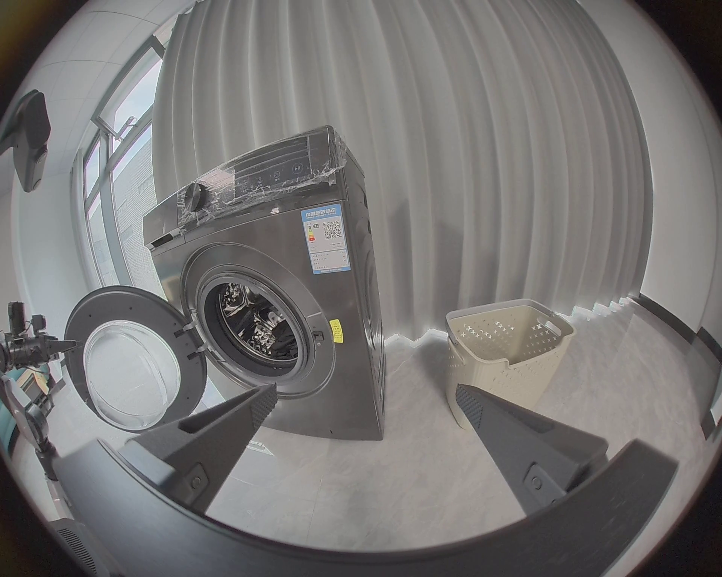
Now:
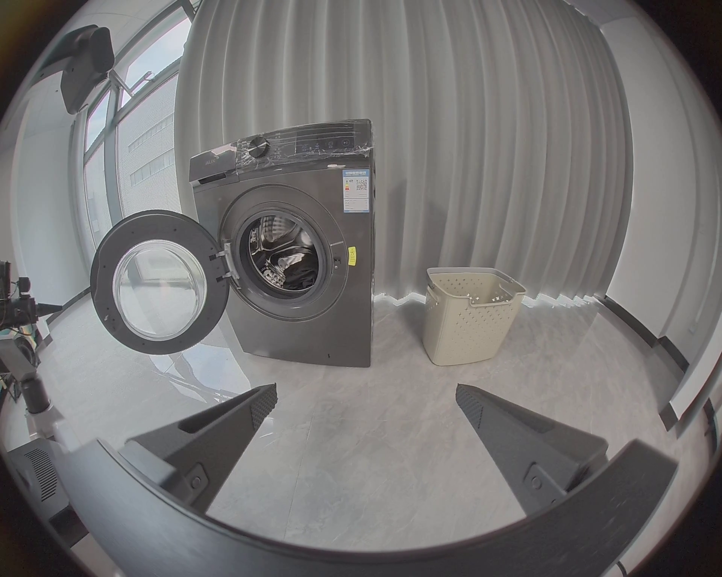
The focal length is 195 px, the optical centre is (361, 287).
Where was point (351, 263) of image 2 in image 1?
[337, 339]
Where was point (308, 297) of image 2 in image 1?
[294, 375]
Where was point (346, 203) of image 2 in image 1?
[314, 260]
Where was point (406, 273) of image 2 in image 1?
[421, 310]
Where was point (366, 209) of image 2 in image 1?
[344, 265]
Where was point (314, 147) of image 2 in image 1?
[257, 185]
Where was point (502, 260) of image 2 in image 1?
[532, 279]
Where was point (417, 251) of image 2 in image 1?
[432, 283]
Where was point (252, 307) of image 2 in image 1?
[236, 381]
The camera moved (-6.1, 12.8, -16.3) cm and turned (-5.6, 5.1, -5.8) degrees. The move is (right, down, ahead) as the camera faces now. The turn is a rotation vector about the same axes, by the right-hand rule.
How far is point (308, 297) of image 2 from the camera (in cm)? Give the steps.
Match in image 1: (294, 375)
Lens distortion: too large to triangulate
Estimated depth ≈ 61.9 cm
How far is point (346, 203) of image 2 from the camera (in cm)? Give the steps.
Match in image 1: (314, 260)
Lens distortion: small
Corrected for the turn = (314, 260) rotated by (5.6, -5.1, 5.8) degrees = (298, 234)
Parallax in x = 298 - 346 = -48 px
Pixels from centre = 298 - 361 = -63 px
Depth = (focal length × move right - pixels from centre × move ahead) / parallax = (195 × (-6.1) - (-63) × (-16.3)) / (-48) = (-1189.5 - 1026.9) / (-48) = -2216.4 / (-48) = 46.2 cm
